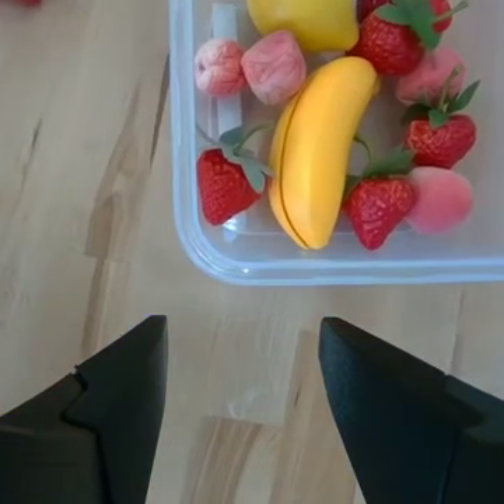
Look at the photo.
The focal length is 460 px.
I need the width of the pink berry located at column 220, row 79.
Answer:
21 mm
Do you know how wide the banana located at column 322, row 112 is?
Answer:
35 mm
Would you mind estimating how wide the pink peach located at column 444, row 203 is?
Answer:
26 mm
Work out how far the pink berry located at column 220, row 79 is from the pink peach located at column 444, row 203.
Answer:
120 mm
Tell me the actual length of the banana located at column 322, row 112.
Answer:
85 mm
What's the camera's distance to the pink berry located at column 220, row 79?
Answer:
207 mm
